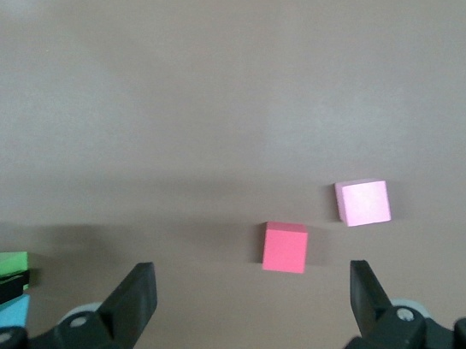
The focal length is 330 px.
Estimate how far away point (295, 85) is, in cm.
54.0
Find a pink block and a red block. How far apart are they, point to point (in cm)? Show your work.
Pink block: at (363, 202), depth ≈ 48.0 cm
Red block: at (284, 247), depth ≈ 47.9 cm
Offset in the image plane ≈ 13.3 cm
Depth offset = 48.0 - 47.9 = 0.1 cm
Total distance = sqrt(offset in the image plane^2 + depth offset^2) = sqrt(13.3^2 + 0.1^2) = 13.3 cm
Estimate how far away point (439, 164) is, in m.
0.54
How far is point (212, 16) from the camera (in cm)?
54.3
